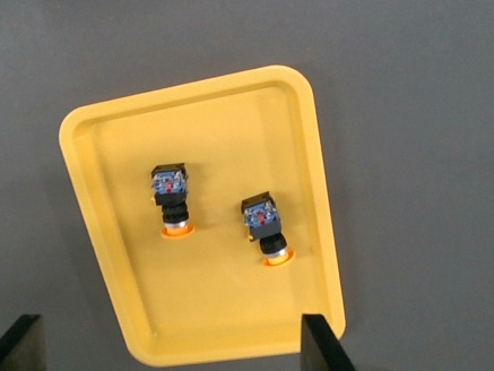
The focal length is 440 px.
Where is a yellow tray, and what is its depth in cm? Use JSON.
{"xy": [196, 299], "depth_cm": 54.3}
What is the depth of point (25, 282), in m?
0.570
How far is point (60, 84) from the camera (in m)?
0.479
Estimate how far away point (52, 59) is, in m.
0.471
